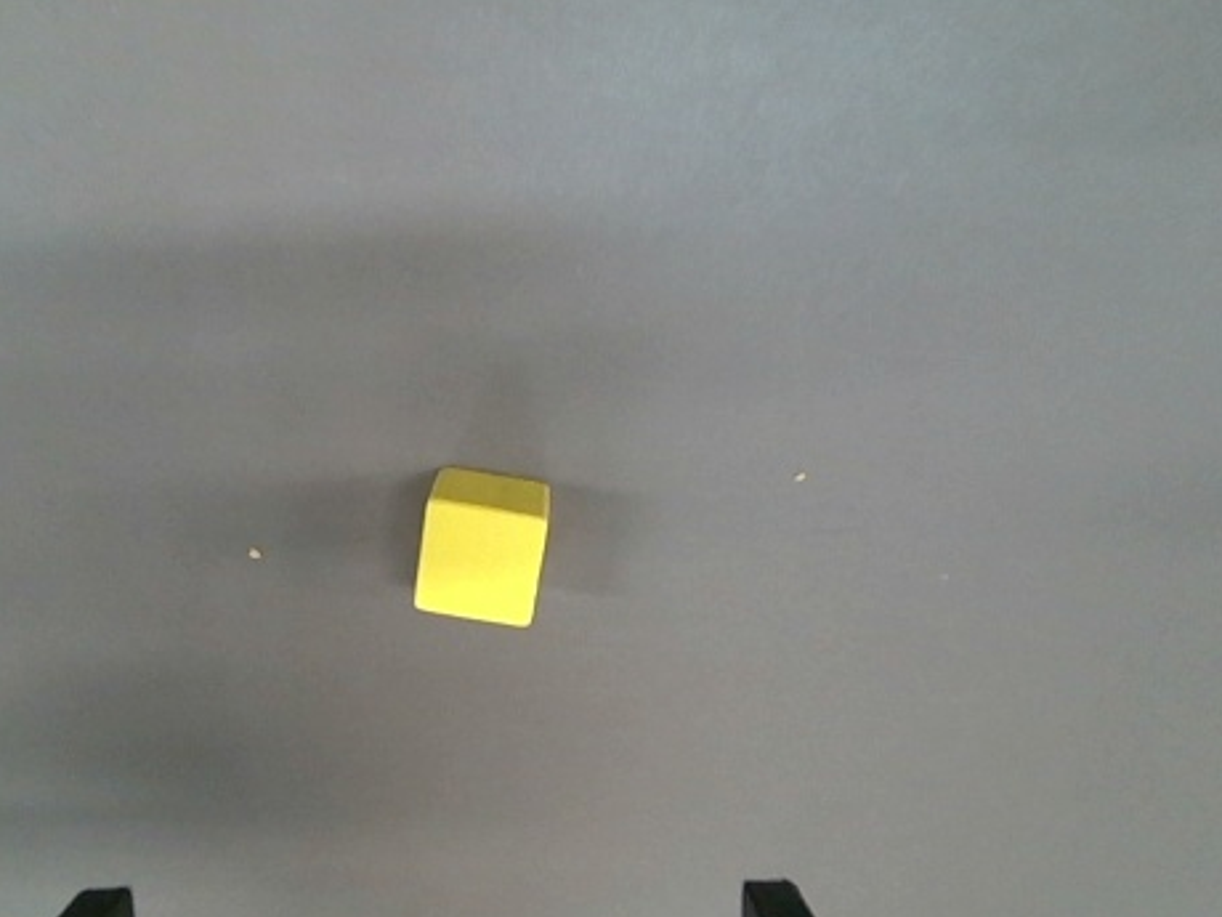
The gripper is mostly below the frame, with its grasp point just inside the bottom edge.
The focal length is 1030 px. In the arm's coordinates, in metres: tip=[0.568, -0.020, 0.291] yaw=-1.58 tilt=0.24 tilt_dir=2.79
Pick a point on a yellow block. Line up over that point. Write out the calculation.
Yellow block: at (487, 522)
Where the gripper would land: (531, 435)
Offset right in the picture ~ -0.015 m
Offset up in the picture ~ -0.023 m
Picture right, in the arm's axes = (cos(yaw), sin(yaw)) = (cos(-1.58), sin(-1.58)) = (-0.009, -1.000)
Picture up, in the arm's axes = (-sin(yaw), cos(yaw)) = (1.000, -0.009)
Move = offset right * picture right + offset up * picture up = -0.015 * (-0.009, -1.000) + (-0.023) * (1.000, -0.009) = (-0.023, 0.015) m
Goal = tip + move = (0.568, -0.020) + (-0.023, 0.015) = (0.545, -0.005) m
Length of the move = sqrt((-0.023)**2 + 0.015**2) = 0.027 m
Lined up already (within 0.02 m)? 0.027 >= 0.02, so no
